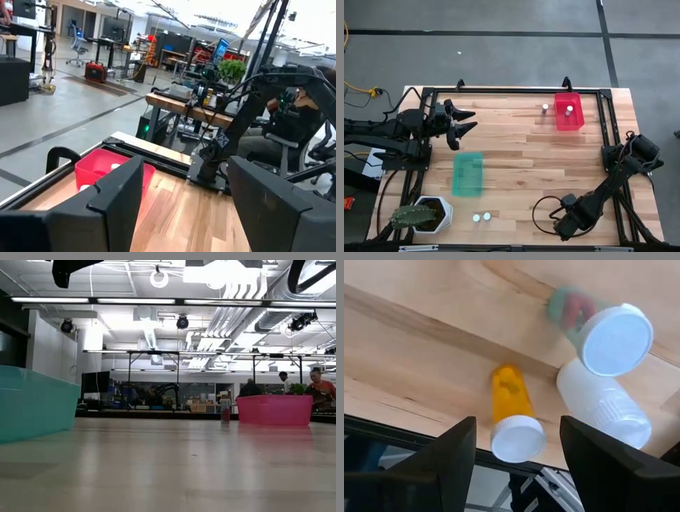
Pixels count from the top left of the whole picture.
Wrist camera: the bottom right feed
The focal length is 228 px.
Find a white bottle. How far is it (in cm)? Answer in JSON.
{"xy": [604, 407], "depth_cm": 11.8}
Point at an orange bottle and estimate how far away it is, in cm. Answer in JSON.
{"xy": [511, 399], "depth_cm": 12.8}
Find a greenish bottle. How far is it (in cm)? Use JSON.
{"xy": [600, 330], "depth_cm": 8.2}
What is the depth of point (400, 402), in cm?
16.7
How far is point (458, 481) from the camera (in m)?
0.076
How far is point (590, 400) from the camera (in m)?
0.126
